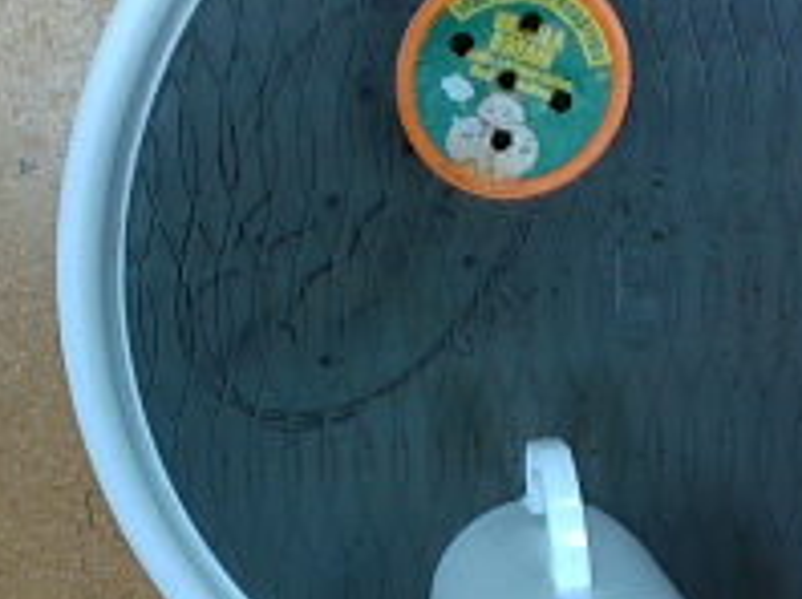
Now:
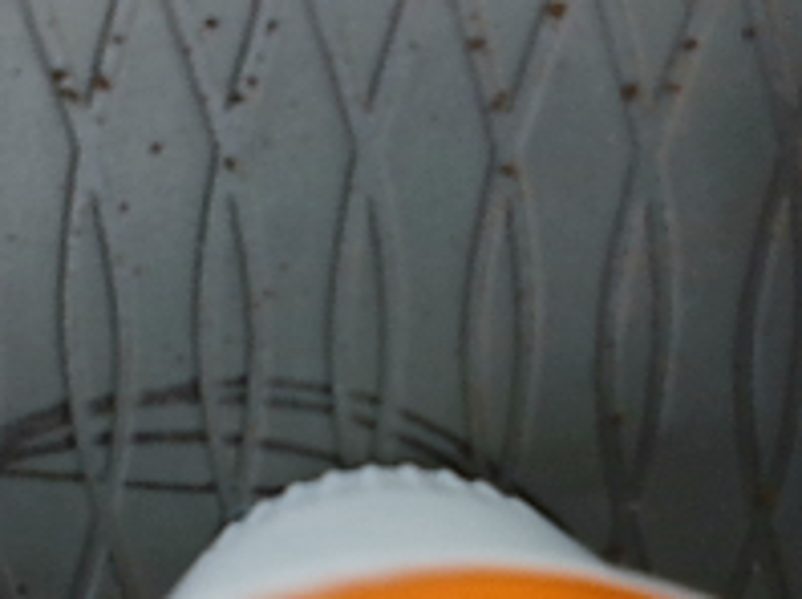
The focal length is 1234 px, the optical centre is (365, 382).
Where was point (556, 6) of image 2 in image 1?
out of view
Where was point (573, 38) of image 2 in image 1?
out of view
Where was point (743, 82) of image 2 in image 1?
out of view
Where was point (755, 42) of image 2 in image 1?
out of view
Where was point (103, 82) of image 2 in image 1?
out of view
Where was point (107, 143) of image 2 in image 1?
out of view
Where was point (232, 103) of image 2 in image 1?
out of view
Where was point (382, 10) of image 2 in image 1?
out of view
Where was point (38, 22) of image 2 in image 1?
out of view
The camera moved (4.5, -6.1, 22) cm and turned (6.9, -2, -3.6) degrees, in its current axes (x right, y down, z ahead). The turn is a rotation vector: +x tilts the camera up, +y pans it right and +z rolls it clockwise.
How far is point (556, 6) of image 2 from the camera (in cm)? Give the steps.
Match in image 1: out of view, so can't triangulate
Estimated depth ≈ 8.5 cm
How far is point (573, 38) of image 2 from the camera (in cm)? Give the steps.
Match in image 1: out of view, so can't triangulate
Estimated depth ≈ 8.6 cm
